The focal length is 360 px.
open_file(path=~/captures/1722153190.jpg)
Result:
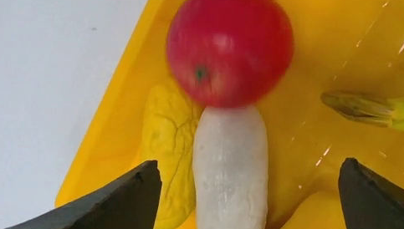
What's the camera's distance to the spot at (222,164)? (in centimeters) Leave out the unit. 23.5
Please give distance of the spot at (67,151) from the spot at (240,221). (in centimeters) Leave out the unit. 22.8
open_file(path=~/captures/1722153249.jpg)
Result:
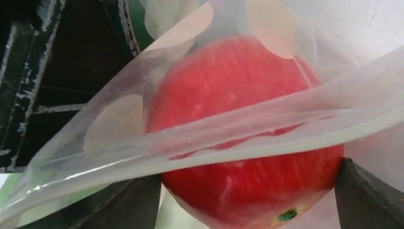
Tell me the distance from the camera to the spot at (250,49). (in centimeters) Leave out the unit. 13.0
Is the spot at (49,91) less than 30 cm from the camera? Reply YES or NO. YES
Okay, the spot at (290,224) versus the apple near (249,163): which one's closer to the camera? apple near (249,163)
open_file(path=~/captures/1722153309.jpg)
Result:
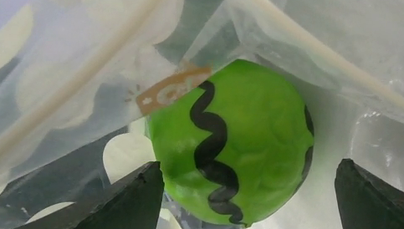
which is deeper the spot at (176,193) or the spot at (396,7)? spot at (176,193)
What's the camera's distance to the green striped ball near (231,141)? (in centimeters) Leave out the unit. 13.8
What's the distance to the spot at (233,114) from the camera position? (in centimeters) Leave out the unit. 13.9
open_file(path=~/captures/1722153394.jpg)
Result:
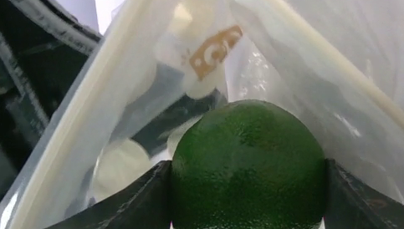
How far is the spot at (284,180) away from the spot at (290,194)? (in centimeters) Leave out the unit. 0.5
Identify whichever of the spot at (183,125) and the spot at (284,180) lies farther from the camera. spot at (183,125)
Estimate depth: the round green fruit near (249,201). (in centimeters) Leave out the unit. 11.6
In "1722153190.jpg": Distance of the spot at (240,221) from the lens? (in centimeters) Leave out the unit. 23.6
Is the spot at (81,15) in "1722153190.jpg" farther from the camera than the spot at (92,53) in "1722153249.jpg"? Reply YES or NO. YES
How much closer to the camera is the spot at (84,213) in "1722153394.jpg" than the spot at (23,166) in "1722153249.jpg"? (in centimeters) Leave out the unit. 3.4
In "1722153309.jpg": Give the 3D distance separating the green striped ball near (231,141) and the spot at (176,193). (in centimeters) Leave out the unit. 3.2
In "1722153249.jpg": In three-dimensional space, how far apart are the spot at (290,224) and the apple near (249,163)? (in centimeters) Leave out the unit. 6.9
